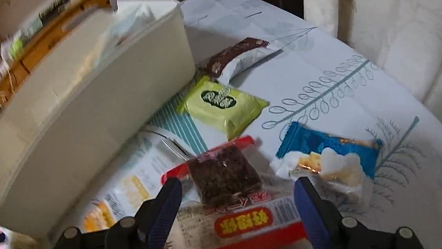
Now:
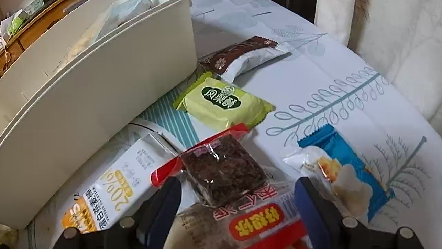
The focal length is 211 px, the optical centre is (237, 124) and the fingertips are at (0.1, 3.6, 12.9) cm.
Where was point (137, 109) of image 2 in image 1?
[144, 117]
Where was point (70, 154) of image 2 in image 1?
[85, 164]
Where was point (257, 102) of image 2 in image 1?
[251, 100]
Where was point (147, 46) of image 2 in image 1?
[148, 60]
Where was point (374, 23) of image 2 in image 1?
[360, 12]
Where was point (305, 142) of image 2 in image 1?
[298, 133]
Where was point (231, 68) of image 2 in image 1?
[226, 70]
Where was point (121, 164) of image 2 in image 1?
[137, 170]
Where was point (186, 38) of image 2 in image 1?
[183, 48]
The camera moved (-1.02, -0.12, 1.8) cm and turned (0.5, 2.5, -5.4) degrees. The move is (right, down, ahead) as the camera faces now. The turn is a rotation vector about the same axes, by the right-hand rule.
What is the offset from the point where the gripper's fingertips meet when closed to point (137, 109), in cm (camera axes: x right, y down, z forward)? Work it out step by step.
Same point in image 1: (144, 117)
Lens distortion: small
With the camera's turn undone = (144, 117) rotated by (-0.5, -2.5, 5.4) degrees = (134, 109)
Shift in x = 134 − 137 = -3 px, too small to triangulate
Estimated depth ≈ 17.9 cm
Right of the camera ≈ -9.3 cm
Down from the camera ≈ -1.3 cm
From the fingertips = (right, down, depth) − fingertips = (-9.3, -1.3, 17.9) − (0.1, 3.6, 12.9) = (-9.4, -4.9, 5.0) cm
Would the fingertips close on that exact spot? no
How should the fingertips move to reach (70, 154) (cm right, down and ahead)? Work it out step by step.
Same point in image 1: (85, 164)
Lens distortion: too large to triangulate
Estimated depth ≈ 14.1 cm
Right of the camera ≈ -14.7 cm
Down from the camera ≈ 2.7 cm
From the fingertips = (right, down, depth) − fingertips = (-14.7, 2.7, 14.1) − (0.1, 3.6, 12.9) = (-14.8, -0.9, 1.2) cm
Would the fingertips close on that exact spot? no
